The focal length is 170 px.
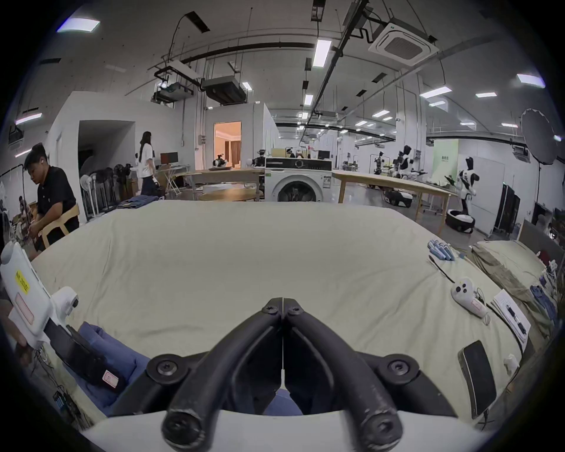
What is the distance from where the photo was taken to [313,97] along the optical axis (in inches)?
232.07

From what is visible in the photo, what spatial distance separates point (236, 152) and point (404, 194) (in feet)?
19.828

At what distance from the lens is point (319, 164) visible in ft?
4.399

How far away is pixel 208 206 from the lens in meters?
0.909

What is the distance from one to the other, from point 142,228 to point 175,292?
49.4 centimetres

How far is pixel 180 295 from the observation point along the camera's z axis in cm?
27.7

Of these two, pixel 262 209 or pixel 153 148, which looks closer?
pixel 262 209

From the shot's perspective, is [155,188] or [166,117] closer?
[155,188]

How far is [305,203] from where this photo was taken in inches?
39.05

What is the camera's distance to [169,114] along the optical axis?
4151 mm

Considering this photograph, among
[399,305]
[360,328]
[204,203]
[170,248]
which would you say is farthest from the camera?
[204,203]

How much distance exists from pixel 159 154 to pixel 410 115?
29.480 feet

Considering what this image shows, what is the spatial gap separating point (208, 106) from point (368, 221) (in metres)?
7.384

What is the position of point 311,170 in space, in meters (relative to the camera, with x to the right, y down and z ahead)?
(0.249, -0.470, 1.353)

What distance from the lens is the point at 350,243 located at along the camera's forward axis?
51.8 centimetres

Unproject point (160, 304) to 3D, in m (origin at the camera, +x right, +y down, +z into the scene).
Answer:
(-0.236, 0.152, 0.245)

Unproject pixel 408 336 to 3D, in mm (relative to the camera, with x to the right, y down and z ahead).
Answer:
(216, 190, 191)

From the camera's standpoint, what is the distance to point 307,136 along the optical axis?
22.431ft

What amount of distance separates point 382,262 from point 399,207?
4.049 metres

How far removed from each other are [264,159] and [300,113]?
19.806 ft

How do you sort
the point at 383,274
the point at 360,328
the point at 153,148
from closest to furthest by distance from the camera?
1. the point at 360,328
2. the point at 383,274
3. the point at 153,148

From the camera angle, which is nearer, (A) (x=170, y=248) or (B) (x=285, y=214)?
(A) (x=170, y=248)

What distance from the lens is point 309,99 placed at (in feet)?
17.986
